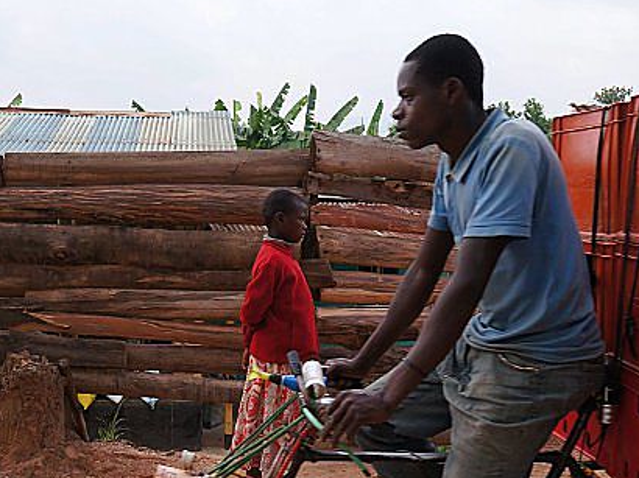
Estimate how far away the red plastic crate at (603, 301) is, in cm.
290.8
